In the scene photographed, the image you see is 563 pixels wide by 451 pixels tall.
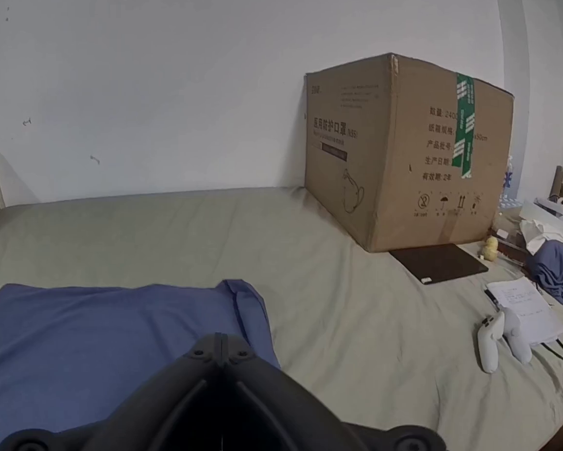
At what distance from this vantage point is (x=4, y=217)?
0.769 m

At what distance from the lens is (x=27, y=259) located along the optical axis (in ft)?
1.722

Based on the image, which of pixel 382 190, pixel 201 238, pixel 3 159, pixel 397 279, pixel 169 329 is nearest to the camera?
pixel 169 329

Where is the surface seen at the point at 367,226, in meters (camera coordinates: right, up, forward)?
(0.233, -0.004, 0.728)

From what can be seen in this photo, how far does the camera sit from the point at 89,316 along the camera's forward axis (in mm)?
404

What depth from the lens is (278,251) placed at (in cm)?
69.3

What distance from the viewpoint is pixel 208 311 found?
1.446ft

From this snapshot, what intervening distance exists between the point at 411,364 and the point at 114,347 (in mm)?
477

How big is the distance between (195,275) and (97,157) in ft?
2.708

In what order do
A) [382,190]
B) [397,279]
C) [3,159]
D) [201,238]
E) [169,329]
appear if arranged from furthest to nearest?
[3,159]
[201,238]
[382,190]
[397,279]
[169,329]

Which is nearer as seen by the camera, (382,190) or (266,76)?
(382,190)

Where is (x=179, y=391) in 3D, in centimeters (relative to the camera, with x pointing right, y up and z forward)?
(-2.7, -4.9, 6.7)

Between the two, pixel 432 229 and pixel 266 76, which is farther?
pixel 266 76

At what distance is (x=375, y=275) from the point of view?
61.8 centimetres

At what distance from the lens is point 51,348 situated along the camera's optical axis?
31.5 cm

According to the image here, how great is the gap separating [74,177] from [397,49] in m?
1.632

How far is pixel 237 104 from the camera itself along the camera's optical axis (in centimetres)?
105.7

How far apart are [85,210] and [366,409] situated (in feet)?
3.528

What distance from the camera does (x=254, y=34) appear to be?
37.37 inches

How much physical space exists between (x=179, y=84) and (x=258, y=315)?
37.75 inches

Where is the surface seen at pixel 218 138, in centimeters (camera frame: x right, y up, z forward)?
(-25.2, 36.5, 109.4)

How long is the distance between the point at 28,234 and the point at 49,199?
0.440m

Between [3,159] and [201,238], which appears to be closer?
[201,238]
